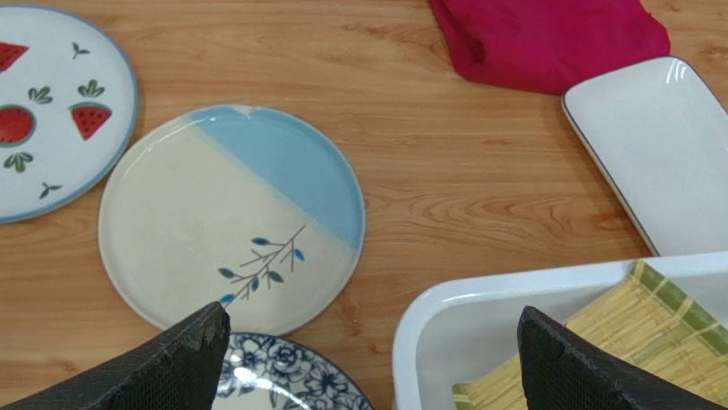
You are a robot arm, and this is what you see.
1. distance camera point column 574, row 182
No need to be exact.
21 inches
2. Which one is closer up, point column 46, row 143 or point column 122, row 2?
Point column 46, row 143
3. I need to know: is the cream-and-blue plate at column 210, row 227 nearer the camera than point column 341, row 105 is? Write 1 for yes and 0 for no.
1
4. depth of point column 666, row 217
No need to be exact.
20 inches
